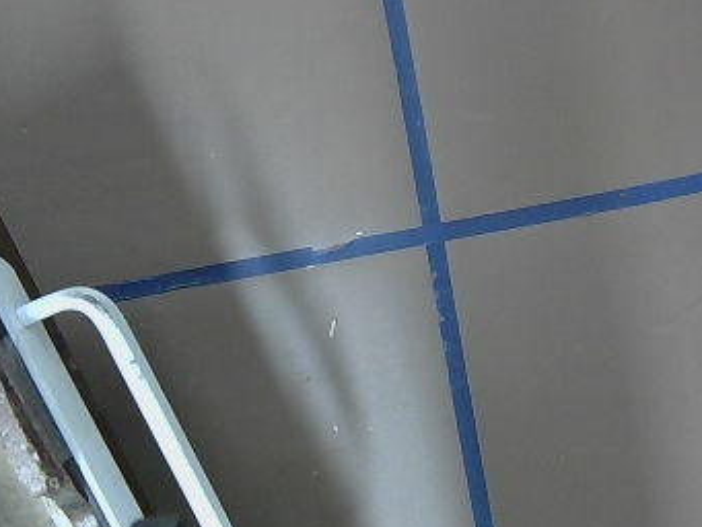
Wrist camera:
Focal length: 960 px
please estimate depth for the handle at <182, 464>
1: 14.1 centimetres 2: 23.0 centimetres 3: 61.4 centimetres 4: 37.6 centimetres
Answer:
4
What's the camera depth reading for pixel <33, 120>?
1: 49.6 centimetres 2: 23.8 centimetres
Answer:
1
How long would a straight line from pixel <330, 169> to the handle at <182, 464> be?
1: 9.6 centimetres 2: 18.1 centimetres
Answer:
2
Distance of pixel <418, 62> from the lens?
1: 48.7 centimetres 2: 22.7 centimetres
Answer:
1
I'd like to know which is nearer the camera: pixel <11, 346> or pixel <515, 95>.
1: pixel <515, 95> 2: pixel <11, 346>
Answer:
2
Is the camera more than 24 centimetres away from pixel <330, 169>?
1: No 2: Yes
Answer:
2
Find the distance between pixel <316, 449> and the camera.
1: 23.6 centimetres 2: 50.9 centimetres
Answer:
2
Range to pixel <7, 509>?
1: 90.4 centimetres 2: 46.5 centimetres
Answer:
2
